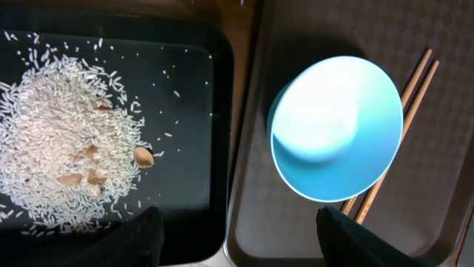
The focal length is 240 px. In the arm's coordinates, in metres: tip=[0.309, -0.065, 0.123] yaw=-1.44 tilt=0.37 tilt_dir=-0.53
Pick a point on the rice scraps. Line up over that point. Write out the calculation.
Rice scraps: at (67, 141)
Spot straight below the gripper: (204, 147)
Error right in the image: about -0.109 m
Error up in the image: about 0.009 m
Image right, in the arm's axes = (cos(yaw), sin(yaw)) = (cos(-1.44), sin(-1.44)) = (0.130, -0.991)
Image up, in the arm's axes = (-sin(yaw), cos(yaw)) = (0.991, 0.130)
Move = error right * image right + error up * image up = -0.109 * (0.130, -0.991) + 0.009 * (0.991, 0.130) = (-0.005, 0.109) m
Target = tip + move = (0.309, -0.065) + (-0.005, 0.109) = (0.304, 0.044) m
Distance to move = sqrt((-0.005)^2 + 0.109^2) = 0.109 m
Lined up before the move (within 0.02 m)? 0.109 >= 0.02, so no
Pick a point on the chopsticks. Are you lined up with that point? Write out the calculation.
Chopsticks: at (415, 78)
Spot straight below the gripper: (204, 147)
Error right in the image: about 0.222 m
Error up in the image: about 0.067 m
Image right, in the arm's axes = (cos(yaw), sin(yaw)) = (cos(-1.44), sin(-1.44)) = (0.130, -0.991)
Image up, in the arm's axes = (-sin(yaw), cos(yaw)) = (0.991, 0.130)
Move = error right * image right + error up * image up = 0.222 * (0.130, -0.991) + 0.067 * (0.991, 0.130) = (0.095, -0.211) m
Target = tip + move = (0.309, -0.065) + (0.095, -0.211) = (0.404, -0.276) m
Distance to move = sqrt(0.095^2 + (-0.211)^2) = 0.231 m
Lined up (within 0.02 m)? 0.231 >= 0.02, so no
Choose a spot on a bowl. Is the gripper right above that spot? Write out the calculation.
Bowl: at (337, 127)
Spot straight below the gripper: (204, 147)
Error right in the image: about 0.131 m
Error up in the image: about 0.016 m
Image right, in the arm's axes = (cos(yaw), sin(yaw)) = (cos(-1.44), sin(-1.44)) = (0.130, -0.991)
Image up, in the arm's axes = (-sin(yaw), cos(yaw)) = (0.991, 0.130)
Move = error right * image right + error up * image up = 0.131 * (0.130, -0.991) + 0.016 * (0.991, 0.130) = (0.033, -0.128) m
Target = tip + move = (0.309, -0.065) + (0.033, -0.128) = (0.342, -0.193) m
Distance to move = sqrt(0.033^2 + (-0.128)^2) = 0.132 m
Lined up (within 0.02 m)? 0.132 >= 0.02, so no
